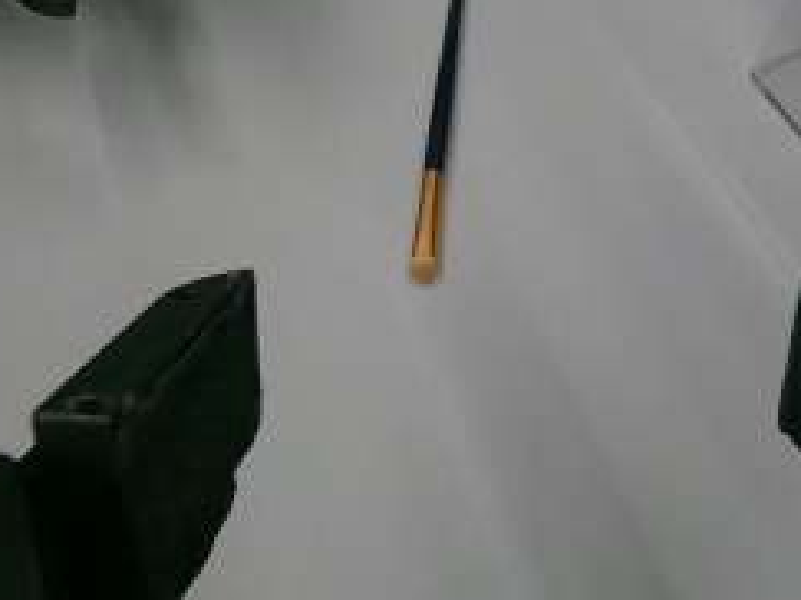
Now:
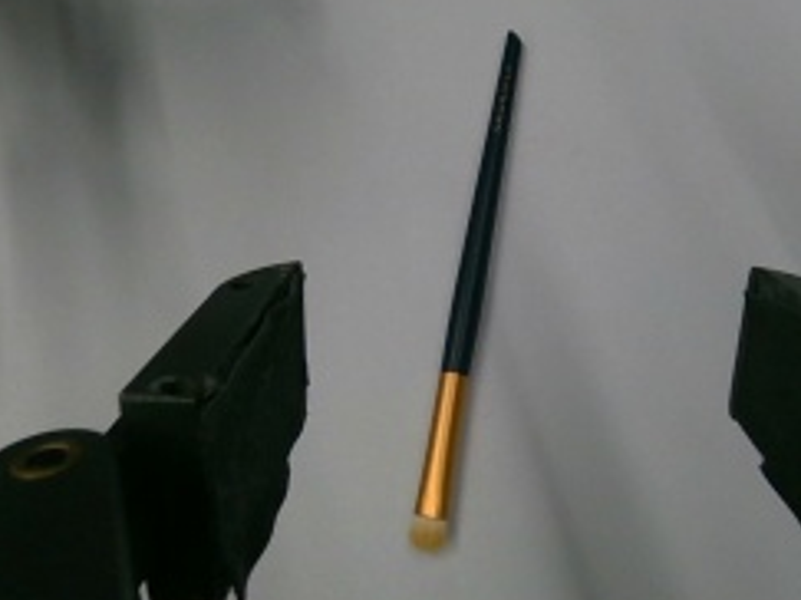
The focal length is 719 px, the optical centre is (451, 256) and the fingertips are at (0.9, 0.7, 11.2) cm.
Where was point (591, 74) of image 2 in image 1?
[516, 0]
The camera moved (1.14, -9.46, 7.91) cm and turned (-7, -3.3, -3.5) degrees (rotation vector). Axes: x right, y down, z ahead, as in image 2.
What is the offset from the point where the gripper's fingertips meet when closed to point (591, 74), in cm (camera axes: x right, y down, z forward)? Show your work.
Match in image 1: (516, 0)
Lens distortion: small
With the camera's turn undone = (516, 0) rotated by (7, 3.3, 3.5) degrees = (582, -100)
Disparity in y = -100 - 74 = -174 px
Pixels from centre = -100 - 256 = -356 px
Depth = (focal length · move down - pixels from centre · move ahead) / disparity = (719 · (-9.46) - (-356) · 7.91) / (-174) = (-6801.74 - (-2815.96)) / (-174) = -3985.78 / (-174) = 22.9 cm
Right of the camera = (x - centre x) · depth / focal length = (591 - 451) · 22.9 / 719 = 4.5 cm
Down from the camera = (y - centre y) · depth / focal length = (74 - 256) · 22.9 / 719 = -5.8 cm
From the fingertips = (right, down, depth) - fingertips = (4.5, -5.8, 22.9) - (0.9, 0.7, 11.2) = (3.6, -6.5, 11.7) cm
Between the fingers? no
